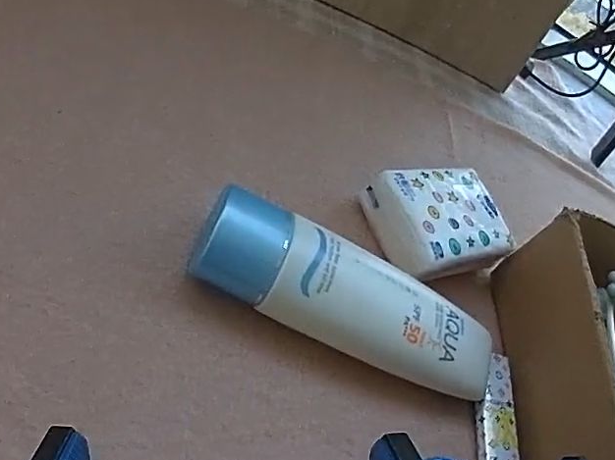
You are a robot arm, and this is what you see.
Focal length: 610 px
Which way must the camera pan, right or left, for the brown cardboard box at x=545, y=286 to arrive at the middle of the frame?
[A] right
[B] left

A

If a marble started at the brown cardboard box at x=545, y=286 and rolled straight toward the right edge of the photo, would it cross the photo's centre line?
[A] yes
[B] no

B

